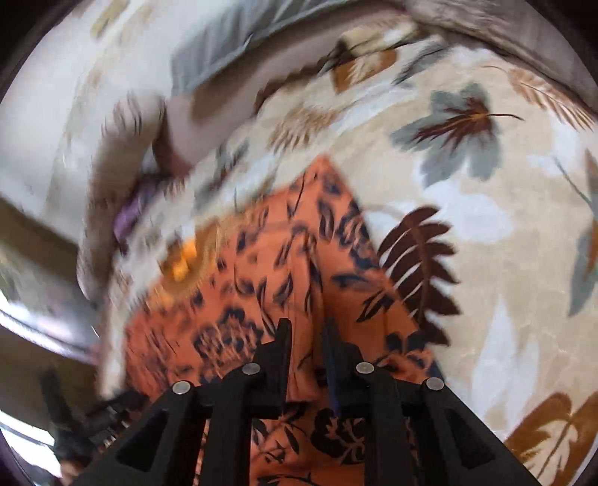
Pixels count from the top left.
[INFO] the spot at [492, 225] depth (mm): 115
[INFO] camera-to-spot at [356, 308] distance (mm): 137
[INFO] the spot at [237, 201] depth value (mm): 295
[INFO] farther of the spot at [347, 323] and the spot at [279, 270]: spot at [279, 270]
